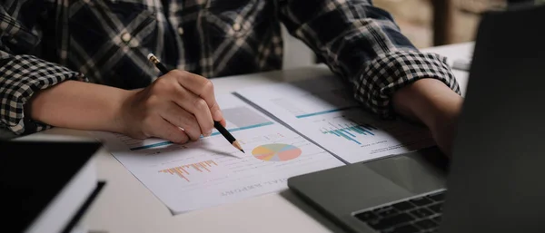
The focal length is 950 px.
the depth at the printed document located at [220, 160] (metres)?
0.951
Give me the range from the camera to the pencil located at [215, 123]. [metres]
1.009
